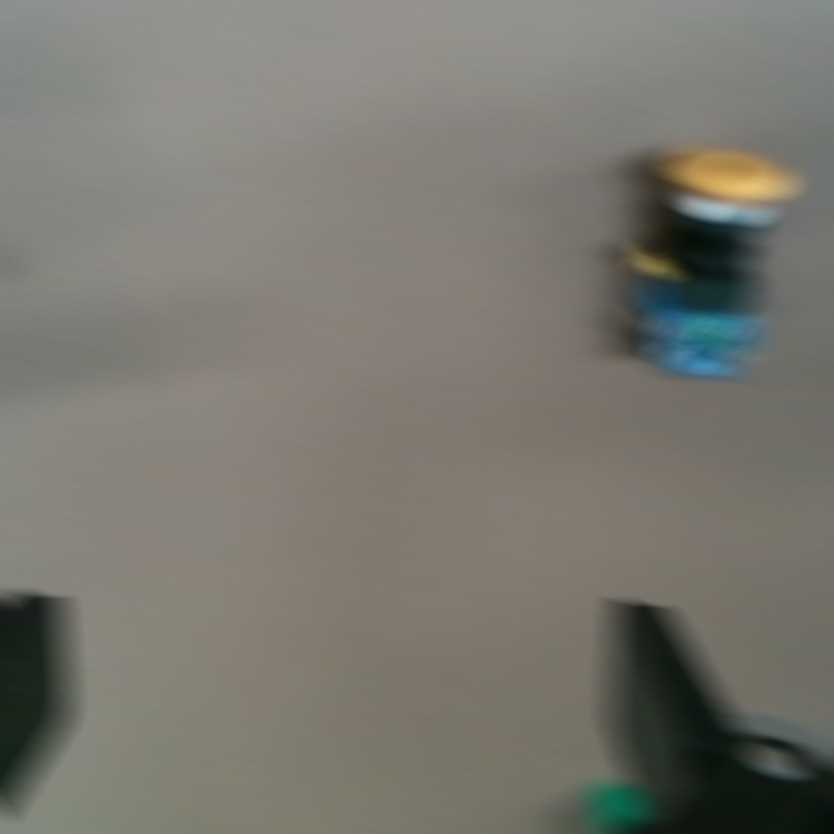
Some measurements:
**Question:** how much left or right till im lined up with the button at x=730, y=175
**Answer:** Right: 120 millimetres.

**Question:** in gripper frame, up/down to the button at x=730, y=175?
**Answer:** Up: 90 millimetres.

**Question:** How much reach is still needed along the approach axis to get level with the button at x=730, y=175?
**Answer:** Approx. 155 millimetres.

